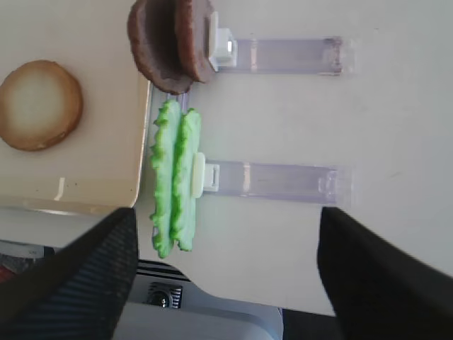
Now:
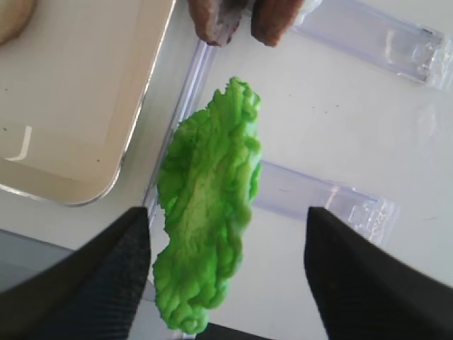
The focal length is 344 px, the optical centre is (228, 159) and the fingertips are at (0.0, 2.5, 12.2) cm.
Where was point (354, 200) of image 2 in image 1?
[319, 174]
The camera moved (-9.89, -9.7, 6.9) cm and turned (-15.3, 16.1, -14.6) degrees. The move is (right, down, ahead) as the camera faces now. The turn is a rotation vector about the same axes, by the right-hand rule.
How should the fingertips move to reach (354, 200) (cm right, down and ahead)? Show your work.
Same point in image 1: (319, 174)
Lens distortion: small
Without the rotation = (319, 174) rotated by (15.3, -16.1, 14.6) degrees = (227, 92)
Disparity in x = 227 − 354 = -127 px
Pixels from centre = 227 − 228 = -1 px
Depth = (focal length × move right − pixels from centre × move ahead) ÷ disparity = (344 × (-9.89) − (-1) × 6.9) ÷ (-127) = (-3402.16 − (-6.9)) ÷ (-127) = -3395.26 ÷ (-127) = 26.7 cm
Right of the camera = (x − centre x) × depth ÷ focal length = (354 − 228) × 26.7 ÷ 344 = 9.8 cm
Down from the camera = (y − centre y) × depth ÷ focal length = (200 − 159) × 26.7 ÷ 344 = 3.2 cm
From the fingertips = (right, down, depth) − fingertips = (9.8, 3.2, 26.7) − (0.0, 2.5, 12.2) = (9.8, 0.7, 14.5) cm
Between the fingers? no
